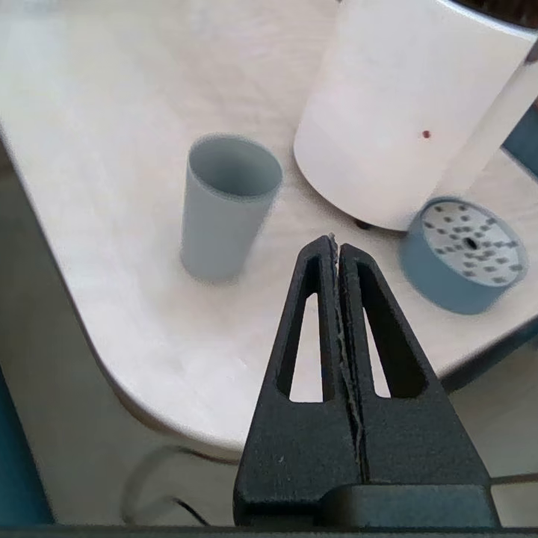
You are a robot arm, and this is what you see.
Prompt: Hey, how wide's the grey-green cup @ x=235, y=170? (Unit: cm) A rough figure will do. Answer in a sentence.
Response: Side to side, the width of the grey-green cup @ x=235, y=170 is about 7 cm.

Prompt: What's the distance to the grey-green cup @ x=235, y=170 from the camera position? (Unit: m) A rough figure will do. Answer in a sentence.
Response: Looking through the camera, the grey-green cup @ x=235, y=170 is about 0.42 m away.

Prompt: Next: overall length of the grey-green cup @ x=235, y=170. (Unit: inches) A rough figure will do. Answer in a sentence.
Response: In real life, the grey-green cup @ x=235, y=170 is about 5 in long.

